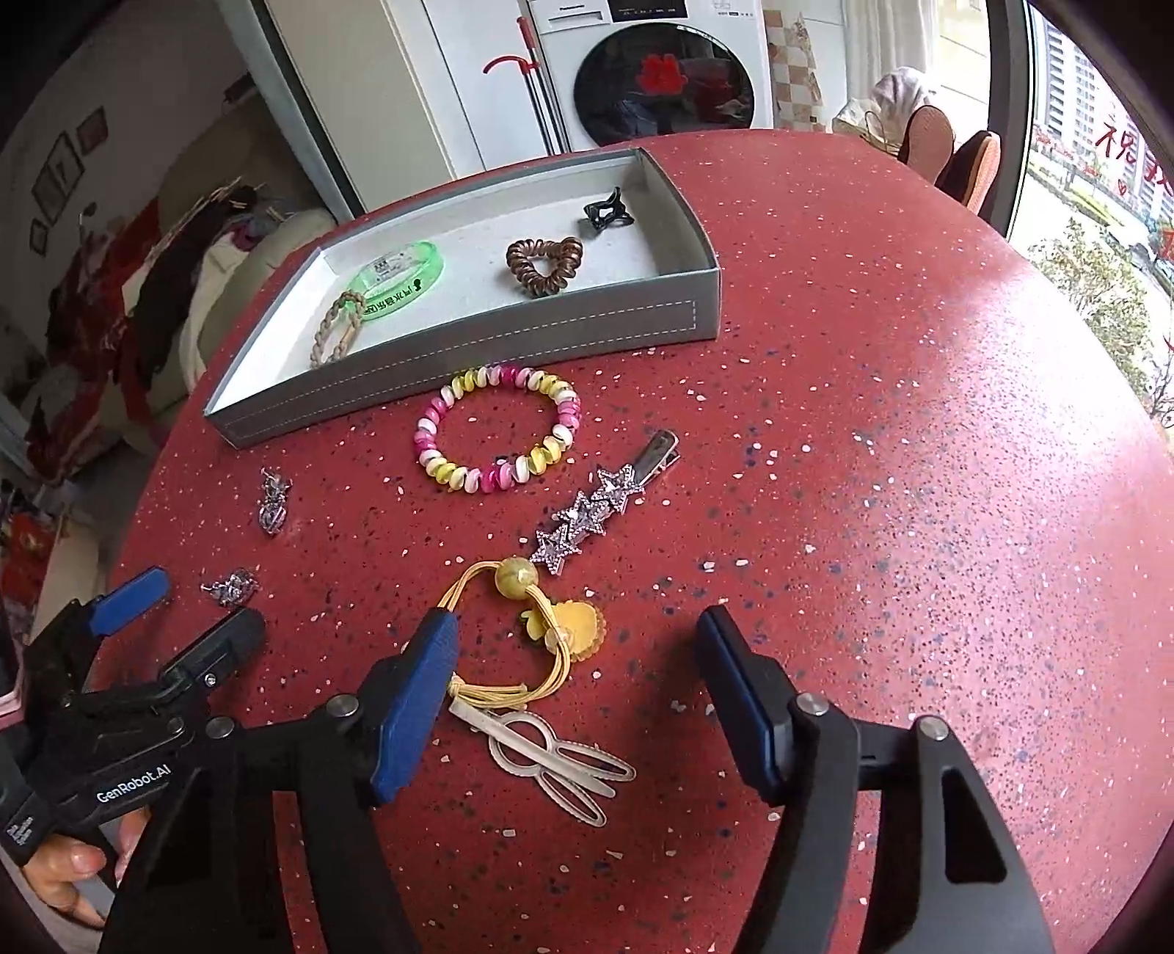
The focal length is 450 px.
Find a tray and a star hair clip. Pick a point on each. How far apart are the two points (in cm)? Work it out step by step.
Tray: at (646, 286), depth: about 15.8 cm
Star hair clip: at (585, 518), depth: about 14.3 cm
Offset in the image plane: about 9.1 cm
Depth offset = 15.8 - 14.3 = 1.5 cm
Straight-line distance = sqrt(offset in the image plane^2 + depth offset^2) = sqrt(9.1^2 + 1.5^2) = 9.2 cm
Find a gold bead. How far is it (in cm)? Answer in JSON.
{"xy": [515, 574], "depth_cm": 13.4}
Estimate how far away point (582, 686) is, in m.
0.123
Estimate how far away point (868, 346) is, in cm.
16.4
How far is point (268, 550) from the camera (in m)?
0.180
